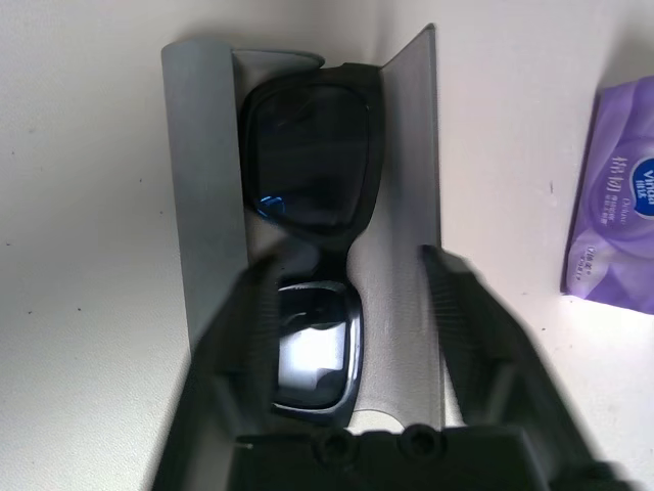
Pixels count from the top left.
How far away does the black sunglasses at (312, 296) sit from the point where this was shot? Reply in plain English.

The black sunglasses at (312, 296) sits about 14.5 cm away.

The spot at (491, 141) from the black sunglasses at (312, 296), distance? Reply in plain English.

The distance is about 13.0 cm.

The spot at (503, 321) or the spot at (339, 61): which one is farther away from the camera? Reply in plain English.

I think the spot at (339, 61).

How far do you reckon the spot at (580, 251) is from the spot at (510, 235)? Reply in plain English.

Best guess: 4.2 cm.

